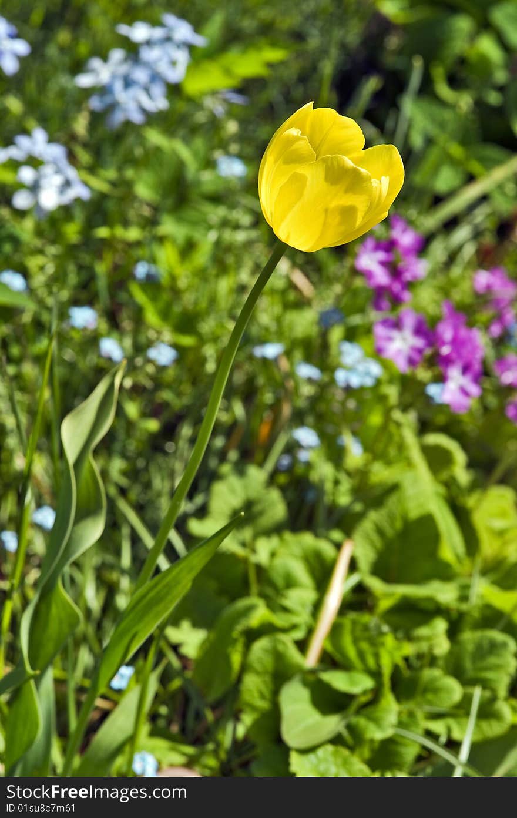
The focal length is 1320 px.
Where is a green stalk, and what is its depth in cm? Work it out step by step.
Location: (208, 415)
Edges: (137, 589), (277, 243)
Apparent span = √((277 − 137)² + (589 − 243)²) = 373 px
Real span ≈ 14.6 cm
Distance = focal length × real span / apparent span = 1320 × 14.6 / 373 = 51.7 cm
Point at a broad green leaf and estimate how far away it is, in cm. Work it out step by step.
Location: (154, 604)
Edges: (96, 686), (239, 515)
Apparent span = √((239 − 96)² + (686 − 515)²) = 223 px
Real span ≈ 9.3 cm
Distance = focal length × real span / apparent span = 1320 × 9.3 / 223 = 55.0 cm
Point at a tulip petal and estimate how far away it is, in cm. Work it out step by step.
Location: (321, 204)
Edges: (278, 236), (365, 171)
Apparent span = √((365 − 278)² + (236 − 171)²) = 109 px
Real span ≈ 4.0 cm
Distance = focal length × real span / apparent span = 1320 × 4.0 / 109 = 48.4 cm
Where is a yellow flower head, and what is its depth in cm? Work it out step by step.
Location: (325, 181)
Edges: (258, 194), (402, 164)
Apparent span = √((402 − 258)² + (194 − 164)²) = 147 px
Real span ≈ 5.4 cm
Distance = focal length × real span / apparent span = 1320 × 5.4 / 147 = 48.5 cm
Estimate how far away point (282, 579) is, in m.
0.819
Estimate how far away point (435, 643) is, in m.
0.796
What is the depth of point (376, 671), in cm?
77.3
